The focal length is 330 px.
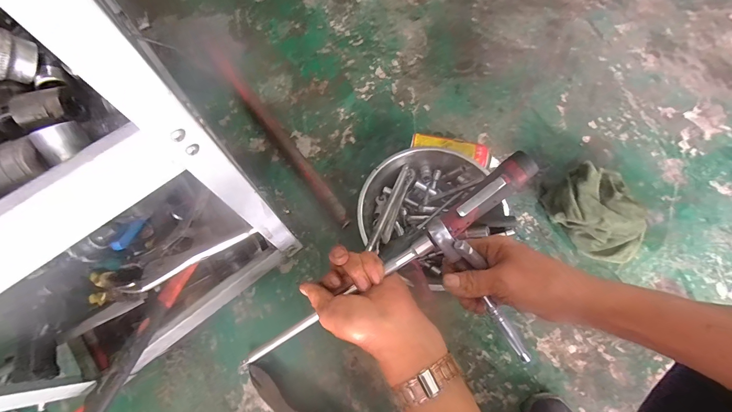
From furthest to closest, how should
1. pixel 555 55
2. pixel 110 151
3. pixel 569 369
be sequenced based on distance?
pixel 555 55
pixel 569 369
pixel 110 151

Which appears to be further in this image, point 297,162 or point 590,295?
point 297,162

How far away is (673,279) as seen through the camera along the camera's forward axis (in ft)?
2.089

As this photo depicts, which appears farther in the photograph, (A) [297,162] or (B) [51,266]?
(A) [297,162]

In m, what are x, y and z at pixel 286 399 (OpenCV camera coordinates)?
(-0.135, 0.327, 0.556)

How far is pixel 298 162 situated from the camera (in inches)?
28.24

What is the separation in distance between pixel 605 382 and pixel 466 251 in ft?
1.678

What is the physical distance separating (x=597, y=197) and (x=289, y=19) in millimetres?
827

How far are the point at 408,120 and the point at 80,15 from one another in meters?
0.668

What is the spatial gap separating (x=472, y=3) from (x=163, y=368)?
107.5cm

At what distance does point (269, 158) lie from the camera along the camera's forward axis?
29.09 inches

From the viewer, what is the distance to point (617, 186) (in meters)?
0.638

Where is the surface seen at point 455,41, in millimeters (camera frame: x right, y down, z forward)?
(223, -411, 820)

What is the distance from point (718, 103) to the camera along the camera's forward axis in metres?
0.749

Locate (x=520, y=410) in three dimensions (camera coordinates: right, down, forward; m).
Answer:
(0.264, 0.349, 0.561)

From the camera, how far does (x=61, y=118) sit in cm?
27.3

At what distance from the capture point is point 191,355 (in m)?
0.604

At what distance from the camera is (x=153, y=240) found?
553 millimetres

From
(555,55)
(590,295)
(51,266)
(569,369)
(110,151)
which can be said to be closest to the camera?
(110,151)

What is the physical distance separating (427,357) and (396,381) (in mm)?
32

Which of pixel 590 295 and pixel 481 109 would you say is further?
pixel 481 109

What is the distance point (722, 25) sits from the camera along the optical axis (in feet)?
2.724

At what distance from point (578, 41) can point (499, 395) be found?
0.836 metres
